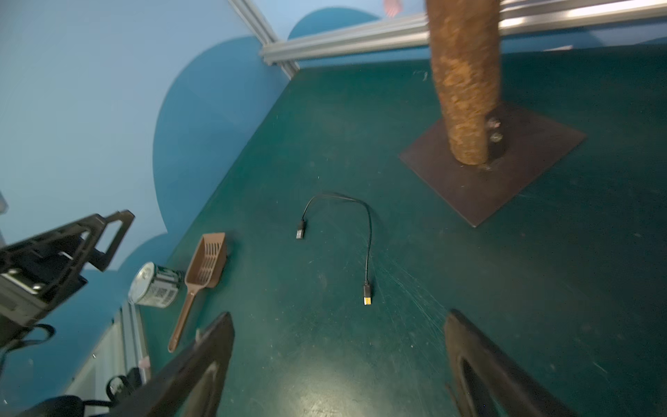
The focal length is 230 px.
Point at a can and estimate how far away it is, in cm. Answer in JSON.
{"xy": [156, 284], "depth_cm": 47.1}
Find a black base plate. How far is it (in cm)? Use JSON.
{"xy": [476, 188], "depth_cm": 27.5}
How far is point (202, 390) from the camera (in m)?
0.08
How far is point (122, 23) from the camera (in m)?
0.47
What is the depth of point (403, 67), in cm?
44.7
